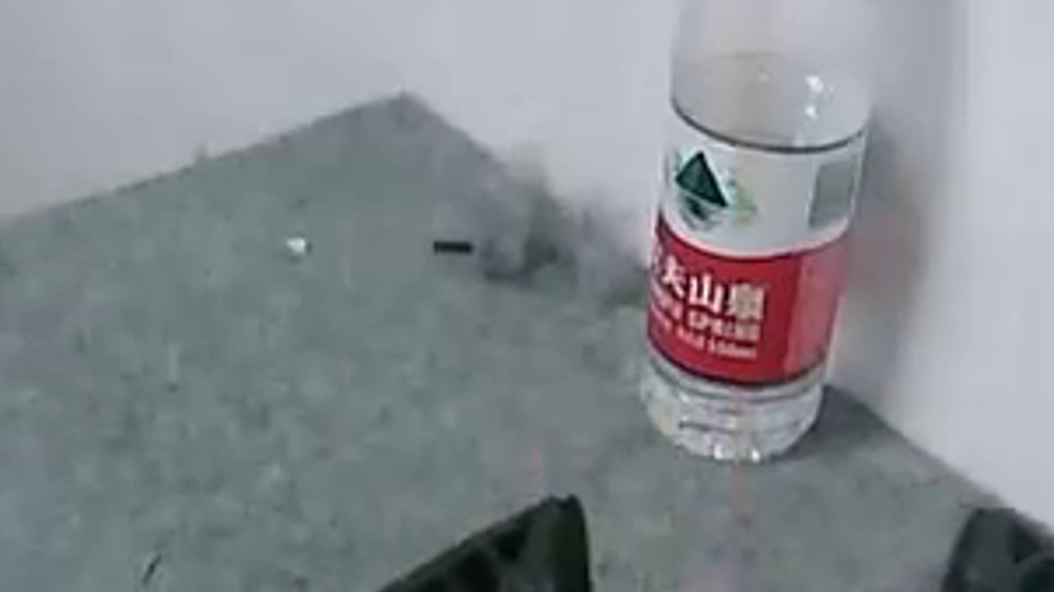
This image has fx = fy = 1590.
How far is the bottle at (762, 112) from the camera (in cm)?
47.0
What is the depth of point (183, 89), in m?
0.876
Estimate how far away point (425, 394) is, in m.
0.535
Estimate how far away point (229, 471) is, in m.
0.500
